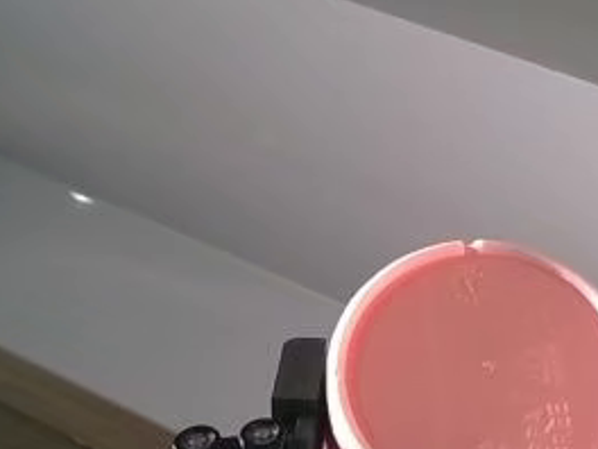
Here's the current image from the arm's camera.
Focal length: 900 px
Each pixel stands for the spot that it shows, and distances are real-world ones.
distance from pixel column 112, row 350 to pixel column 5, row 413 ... 0.16 metres.
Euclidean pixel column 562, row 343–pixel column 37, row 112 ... 1.10 metres.
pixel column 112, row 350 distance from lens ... 1.18 metres.
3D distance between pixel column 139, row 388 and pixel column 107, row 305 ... 0.13 metres.
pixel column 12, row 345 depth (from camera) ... 1.20 metres.
